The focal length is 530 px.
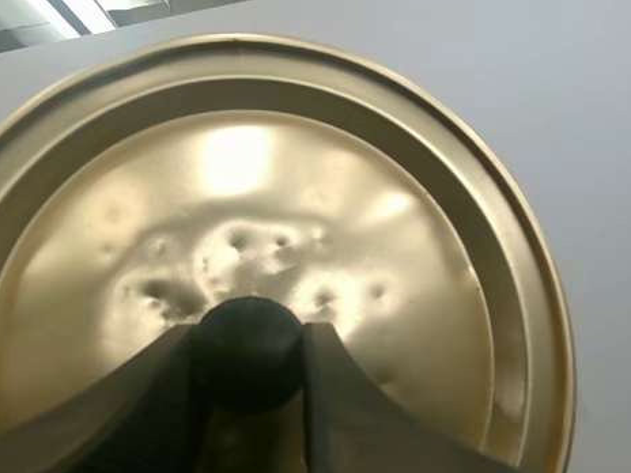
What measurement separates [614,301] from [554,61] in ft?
0.634

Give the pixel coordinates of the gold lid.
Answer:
(220, 243)

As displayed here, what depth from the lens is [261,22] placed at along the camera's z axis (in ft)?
1.435

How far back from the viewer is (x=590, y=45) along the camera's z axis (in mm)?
421

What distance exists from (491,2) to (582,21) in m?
0.075

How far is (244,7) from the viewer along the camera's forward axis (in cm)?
44.3

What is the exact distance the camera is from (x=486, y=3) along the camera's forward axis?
430 millimetres

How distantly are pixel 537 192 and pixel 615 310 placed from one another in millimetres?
106

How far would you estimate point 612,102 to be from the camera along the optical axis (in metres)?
0.412

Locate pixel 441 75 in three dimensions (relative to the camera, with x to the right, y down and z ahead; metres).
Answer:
(0.101, -0.130, 0.420)

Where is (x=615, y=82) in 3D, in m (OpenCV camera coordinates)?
(0.238, -0.123, 0.415)

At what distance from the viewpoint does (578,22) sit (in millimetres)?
426

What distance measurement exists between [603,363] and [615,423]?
0.046m

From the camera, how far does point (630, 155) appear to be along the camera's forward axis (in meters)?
0.406

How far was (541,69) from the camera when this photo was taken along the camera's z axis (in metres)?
0.419
